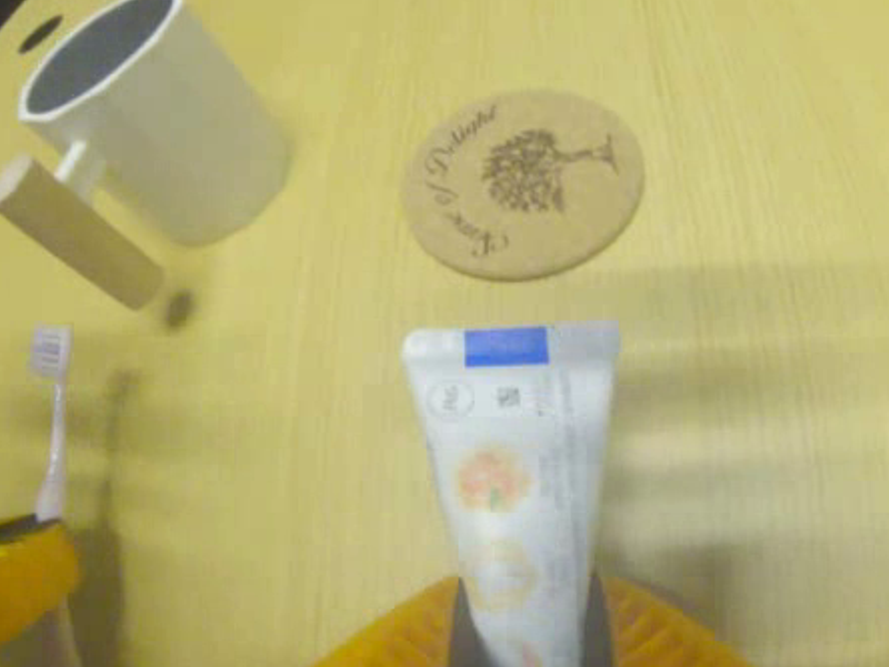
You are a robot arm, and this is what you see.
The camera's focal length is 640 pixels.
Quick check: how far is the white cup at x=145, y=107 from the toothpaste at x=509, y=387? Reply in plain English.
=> A string stretched from the white cup at x=145, y=107 to the toothpaste at x=509, y=387 would measure 17.6 cm.
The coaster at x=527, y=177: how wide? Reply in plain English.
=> From the image, the width of the coaster at x=527, y=177 is estimated at 9.2 cm.
